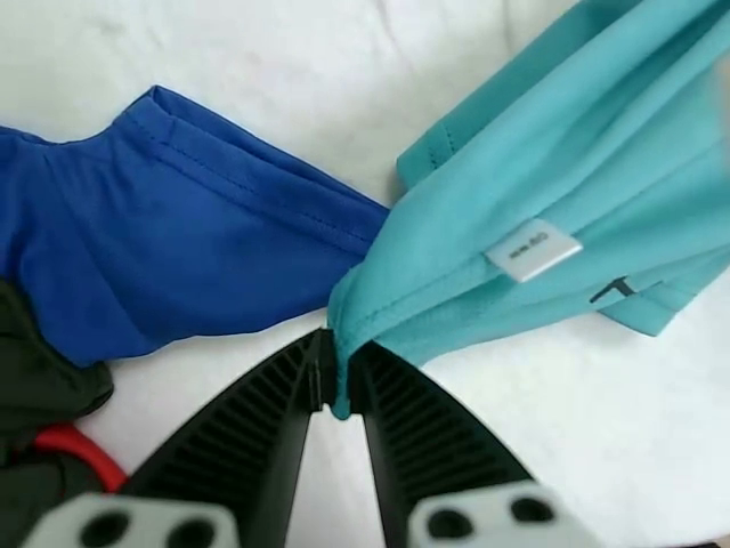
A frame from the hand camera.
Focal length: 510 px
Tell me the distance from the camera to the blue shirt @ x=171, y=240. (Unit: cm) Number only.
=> 18.4
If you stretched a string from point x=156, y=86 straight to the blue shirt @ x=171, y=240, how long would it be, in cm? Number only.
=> 5.4
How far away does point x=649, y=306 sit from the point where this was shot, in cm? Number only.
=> 16.4
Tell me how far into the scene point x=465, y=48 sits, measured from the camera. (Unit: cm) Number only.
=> 16.7
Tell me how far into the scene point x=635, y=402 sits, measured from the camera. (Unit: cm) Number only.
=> 18.5
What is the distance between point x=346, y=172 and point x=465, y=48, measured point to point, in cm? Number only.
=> 5.6
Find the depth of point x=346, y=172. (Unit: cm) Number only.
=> 18.2
